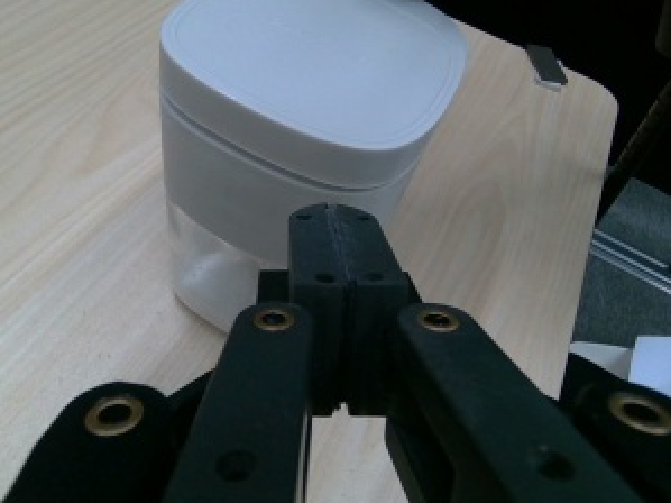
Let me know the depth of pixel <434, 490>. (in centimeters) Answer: 6.9cm
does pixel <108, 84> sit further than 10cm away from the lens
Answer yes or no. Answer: Yes
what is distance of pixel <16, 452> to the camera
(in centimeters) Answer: 15.7cm
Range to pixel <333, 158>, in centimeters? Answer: 11.3cm
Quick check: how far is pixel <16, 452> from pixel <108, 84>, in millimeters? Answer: 201mm
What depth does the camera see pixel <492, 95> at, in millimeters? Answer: 351mm
